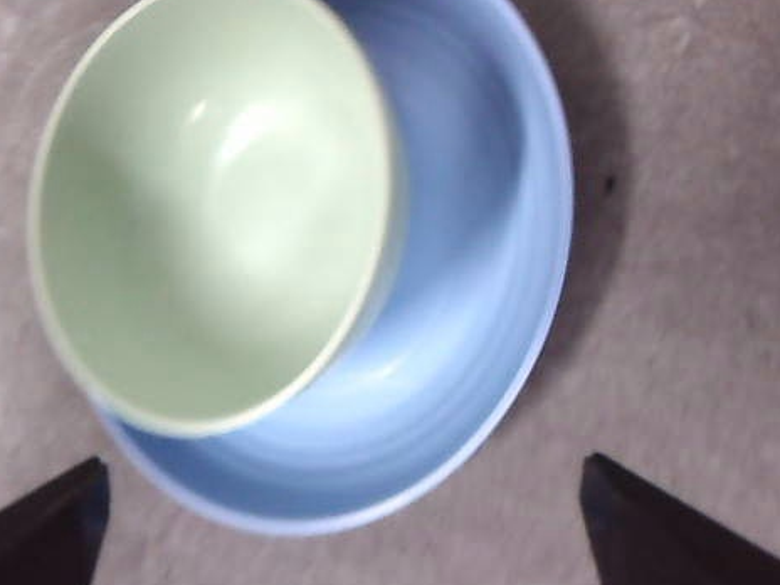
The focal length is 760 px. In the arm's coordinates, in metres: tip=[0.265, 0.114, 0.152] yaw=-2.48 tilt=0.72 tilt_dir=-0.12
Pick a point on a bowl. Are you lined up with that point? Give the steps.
Bowl: at (214, 200)
Spot straight below the gripper: (566, 438)
Gap right in the picture ≈ -0.127 m
Gap up in the picture ≈ 0.085 m
Picture right, in the arm's axes = (cos(yaw), sin(yaw)) = (cos(-2.48), sin(-2.48)) = (-0.789, -0.614)
Picture up, in the arm's axes = (-sin(yaw), cos(yaw)) = (0.614, -0.789)
Move = gap right × picture right + gap up × picture up = -0.127 × (-0.789, -0.614) + 0.085 × (0.614, -0.789) = (0.152, 0.011) m
Goal = tip + move = (0.265, 0.114) + (0.152, 0.011) = (0.417, 0.125) m
Length of the move = √(0.152² + 0.011²) = 0.152 m
Lined up (within 0.02 m)? 0.152 ≥ 0.02, so no
